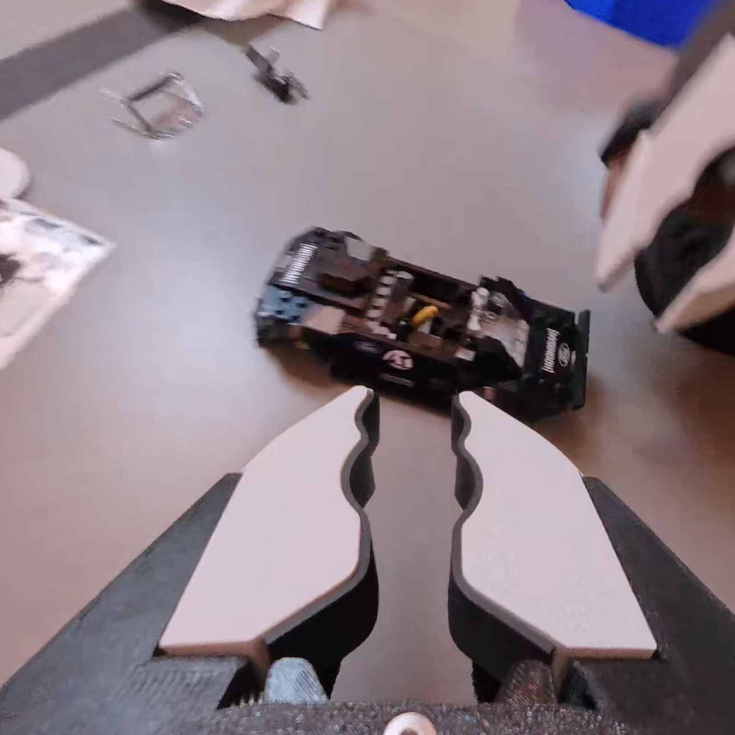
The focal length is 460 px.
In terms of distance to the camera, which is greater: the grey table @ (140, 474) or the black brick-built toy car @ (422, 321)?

the black brick-built toy car

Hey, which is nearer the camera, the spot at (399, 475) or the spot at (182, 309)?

the spot at (399, 475)

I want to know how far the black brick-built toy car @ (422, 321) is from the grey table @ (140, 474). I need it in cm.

14.5 centimeters

